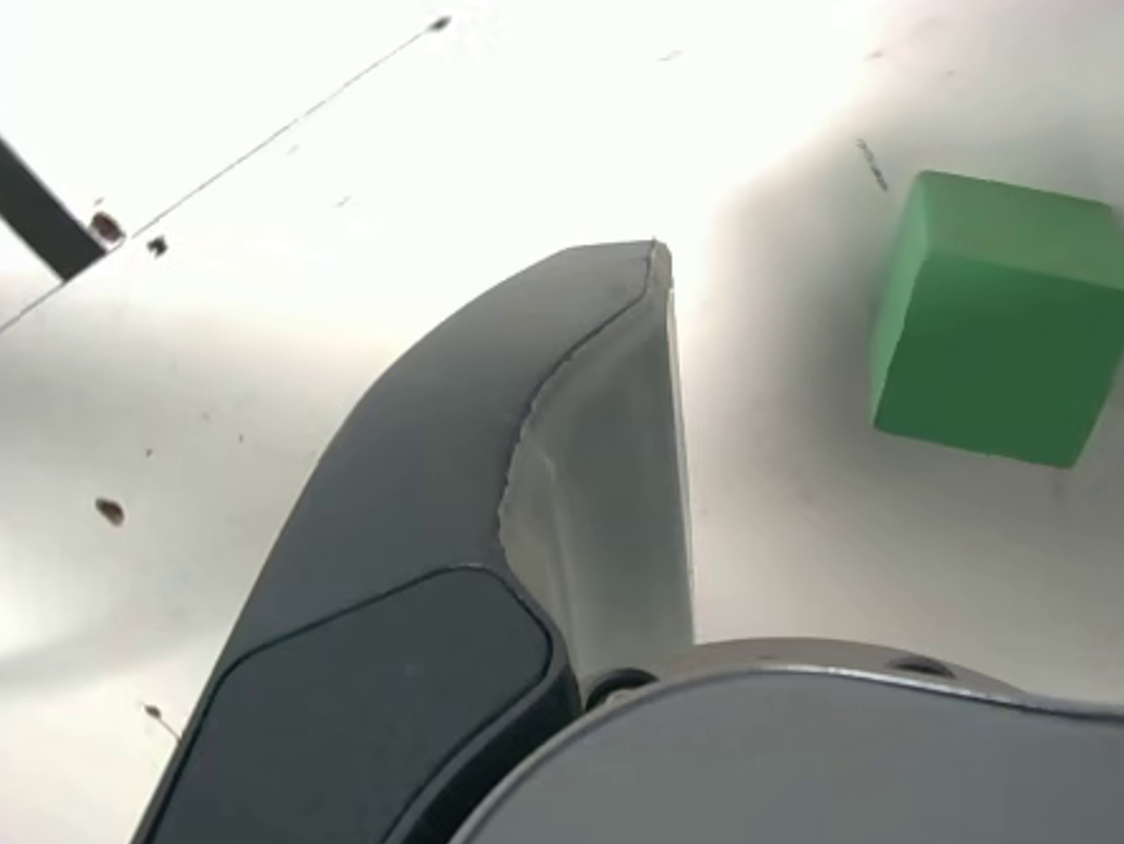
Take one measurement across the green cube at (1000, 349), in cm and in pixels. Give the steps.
Physical span ≈ 5.4 cm
Edges: (978, 451), (1036, 190)
Apparent span = √((1036 - 978)² + (451 - 190)²) = 267 px
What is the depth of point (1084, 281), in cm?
16.9
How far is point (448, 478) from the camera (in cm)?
8.3
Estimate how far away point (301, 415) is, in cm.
27.1
